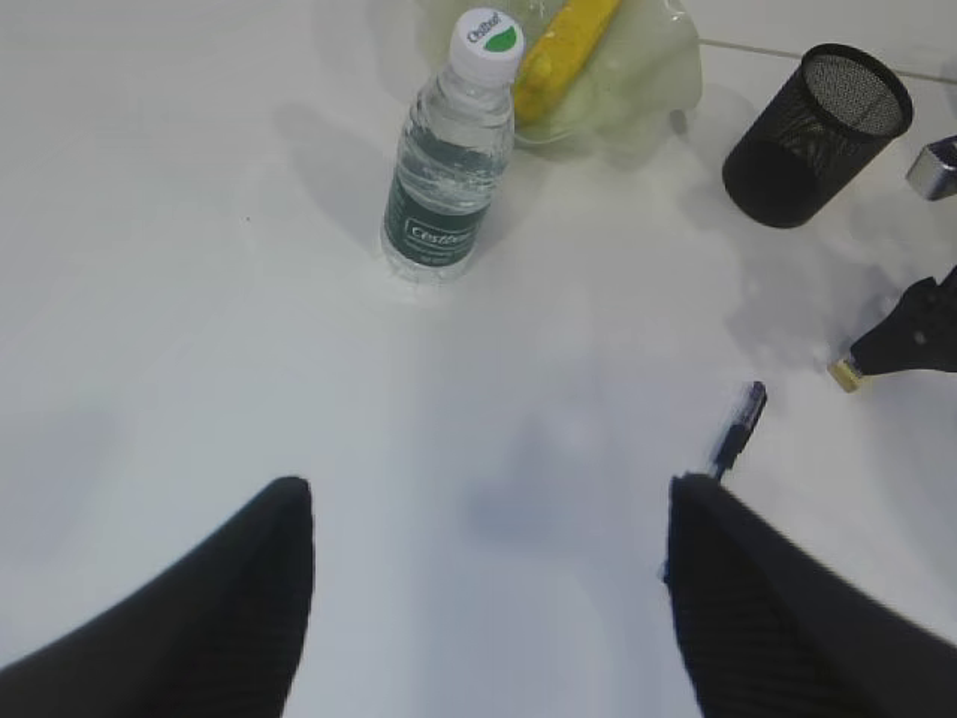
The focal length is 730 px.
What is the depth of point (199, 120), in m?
0.475
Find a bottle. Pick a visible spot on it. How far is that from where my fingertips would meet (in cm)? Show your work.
Where the fingertips would meet: at (492, 528), depth ≈ 12.0 cm
Bottle: at (456, 141), depth ≈ 35.8 cm
Forward = object depth - fingertip depth = 35.8 - 12.0 = 23.8 cm
Right of the fingertips ≈ -1.3 cm
Down from the fingertips ≈ -12.6 cm
Total distance = √(forward² + right² + down²) = √(23.8² + (-1.3)² + (-12.6)²) = 27.0 cm
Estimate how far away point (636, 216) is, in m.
0.527
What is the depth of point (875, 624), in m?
0.076
